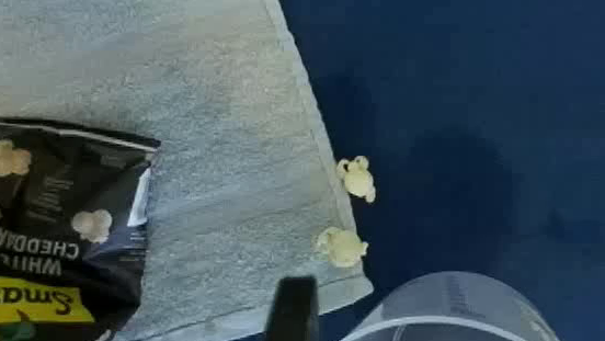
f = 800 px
Relative to the camera, the point at [493, 320] sits at a depth of 31 centimeters.
The depth at the point at [578, 157] is 40 centimeters.
From where the picture was taken, the point at [301, 67] is about 41 centimeters away.
The point at [351, 60] appears at a camera distance of 41 centimeters.
